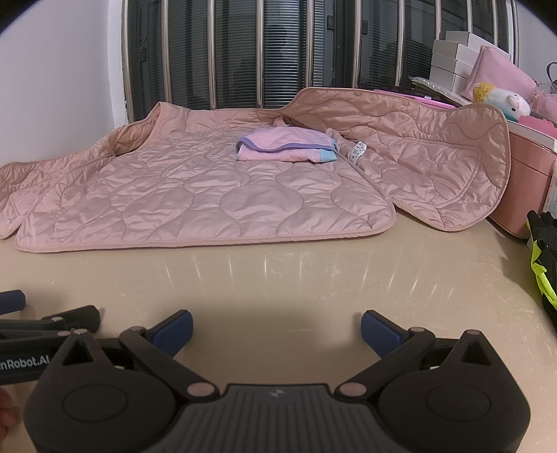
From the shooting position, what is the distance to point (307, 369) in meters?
0.132

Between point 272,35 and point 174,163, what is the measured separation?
52.0 centimetres

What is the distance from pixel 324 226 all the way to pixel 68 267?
25.2 cm

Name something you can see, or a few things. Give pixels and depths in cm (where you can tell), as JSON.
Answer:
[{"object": "pink pouch", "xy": [498, 73]}, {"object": "pink box", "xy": [522, 181]}, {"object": "pink quilted jacket", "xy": [195, 188], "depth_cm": 30.0}, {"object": "plush toy", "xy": [504, 99]}]

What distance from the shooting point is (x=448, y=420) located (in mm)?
39

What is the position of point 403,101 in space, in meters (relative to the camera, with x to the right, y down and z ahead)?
(0.239, -0.290, 0.397)

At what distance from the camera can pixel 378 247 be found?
0.220 metres

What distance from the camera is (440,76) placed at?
0.463 m

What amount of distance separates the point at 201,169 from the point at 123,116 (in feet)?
2.073

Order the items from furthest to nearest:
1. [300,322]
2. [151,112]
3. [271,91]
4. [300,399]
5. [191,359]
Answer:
[271,91] > [151,112] > [300,322] > [191,359] > [300,399]

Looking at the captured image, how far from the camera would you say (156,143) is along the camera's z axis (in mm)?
518

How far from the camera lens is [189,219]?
24.3 cm

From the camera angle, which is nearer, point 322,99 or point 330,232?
point 330,232

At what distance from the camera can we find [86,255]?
8.16 inches

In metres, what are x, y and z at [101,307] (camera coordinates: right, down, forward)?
(-0.134, 0.041, 0.160)

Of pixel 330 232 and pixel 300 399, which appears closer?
pixel 300 399

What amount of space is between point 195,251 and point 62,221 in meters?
0.206

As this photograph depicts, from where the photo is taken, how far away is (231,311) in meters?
0.164
